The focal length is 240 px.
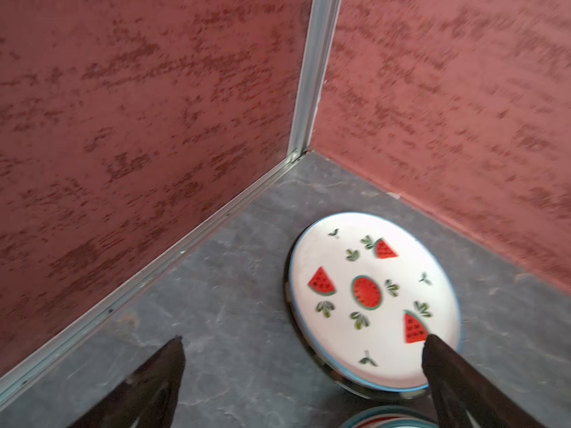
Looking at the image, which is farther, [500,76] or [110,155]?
[500,76]

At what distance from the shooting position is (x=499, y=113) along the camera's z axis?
1.054ft

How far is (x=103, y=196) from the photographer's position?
253mm

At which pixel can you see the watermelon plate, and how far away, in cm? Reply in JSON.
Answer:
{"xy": [372, 295], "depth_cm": 28.3}

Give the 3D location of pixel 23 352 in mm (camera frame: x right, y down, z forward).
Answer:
(-261, 130, 263)

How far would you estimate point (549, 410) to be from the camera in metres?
0.254

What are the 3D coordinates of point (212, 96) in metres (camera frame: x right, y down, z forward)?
(-0.088, -0.134, 0.300)

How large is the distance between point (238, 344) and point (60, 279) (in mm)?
188

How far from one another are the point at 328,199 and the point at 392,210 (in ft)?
0.398

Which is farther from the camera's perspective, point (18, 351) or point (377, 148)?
point (377, 148)

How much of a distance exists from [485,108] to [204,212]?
0.452m

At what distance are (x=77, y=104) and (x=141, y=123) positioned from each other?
53 mm

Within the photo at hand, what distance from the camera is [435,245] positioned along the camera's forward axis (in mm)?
392

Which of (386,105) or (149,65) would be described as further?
(386,105)

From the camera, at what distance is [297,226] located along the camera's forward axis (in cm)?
37.5

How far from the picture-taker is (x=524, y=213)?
1.196 feet

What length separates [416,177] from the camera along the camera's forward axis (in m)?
0.443

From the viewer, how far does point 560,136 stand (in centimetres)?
29.4
